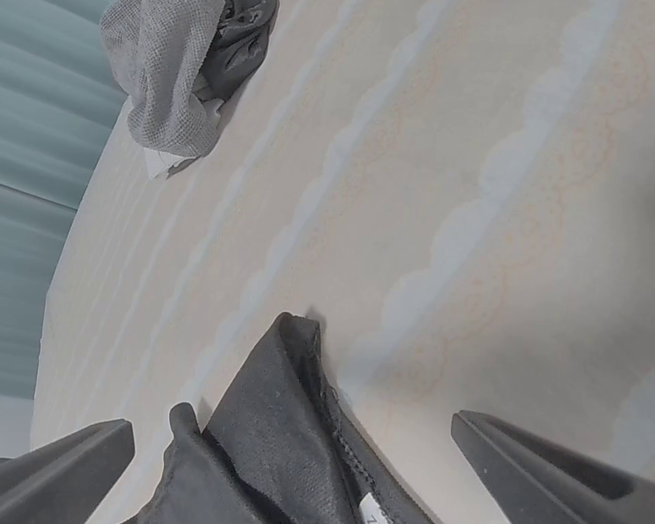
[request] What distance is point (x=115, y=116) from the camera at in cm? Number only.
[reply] 121.1
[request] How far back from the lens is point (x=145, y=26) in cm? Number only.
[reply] 22.5
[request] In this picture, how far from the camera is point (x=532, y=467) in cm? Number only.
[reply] 6.3
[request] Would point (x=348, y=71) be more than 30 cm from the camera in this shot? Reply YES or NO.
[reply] NO
